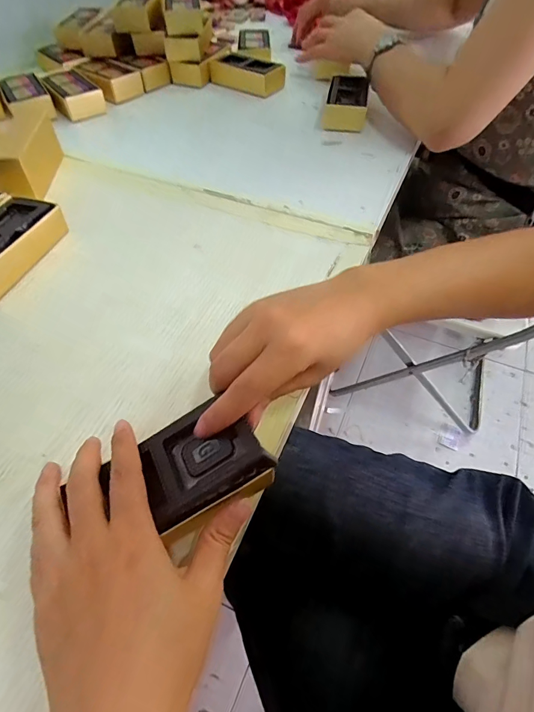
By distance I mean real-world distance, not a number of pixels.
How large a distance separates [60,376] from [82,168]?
32.6 cm

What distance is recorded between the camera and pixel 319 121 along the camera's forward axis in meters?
0.531

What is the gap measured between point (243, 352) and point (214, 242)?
0.746 ft

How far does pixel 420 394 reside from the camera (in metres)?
1.094

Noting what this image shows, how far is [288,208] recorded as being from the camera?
430 mm

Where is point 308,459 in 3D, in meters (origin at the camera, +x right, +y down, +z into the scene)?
(0.038, 0.094, 0.346)

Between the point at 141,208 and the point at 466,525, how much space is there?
0.475 m

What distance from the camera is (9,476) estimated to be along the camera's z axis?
0.259 metres

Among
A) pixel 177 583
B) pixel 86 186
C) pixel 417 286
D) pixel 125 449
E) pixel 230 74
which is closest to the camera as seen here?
pixel 177 583

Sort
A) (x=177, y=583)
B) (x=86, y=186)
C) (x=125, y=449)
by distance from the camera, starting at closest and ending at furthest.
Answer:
(x=177, y=583), (x=125, y=449), (x=86, y=186)

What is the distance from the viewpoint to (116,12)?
1.906 ft

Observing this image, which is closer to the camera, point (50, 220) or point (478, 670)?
point (478, 670)

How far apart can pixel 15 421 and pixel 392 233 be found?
25.51 inches

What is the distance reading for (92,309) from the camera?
1.177 feet

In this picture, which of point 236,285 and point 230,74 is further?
point 230,74

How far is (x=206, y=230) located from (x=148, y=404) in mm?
211

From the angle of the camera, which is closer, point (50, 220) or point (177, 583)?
point (177, 583)

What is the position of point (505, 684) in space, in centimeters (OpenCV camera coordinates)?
(16.8, 23.2, 27.1)

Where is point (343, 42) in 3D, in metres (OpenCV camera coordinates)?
(0.120, -0.493, 0.605)

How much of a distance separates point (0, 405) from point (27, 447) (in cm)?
4.8

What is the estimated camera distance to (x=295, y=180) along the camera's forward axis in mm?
596

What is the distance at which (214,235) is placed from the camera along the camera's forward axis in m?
0.407

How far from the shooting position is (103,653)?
0.156 metres
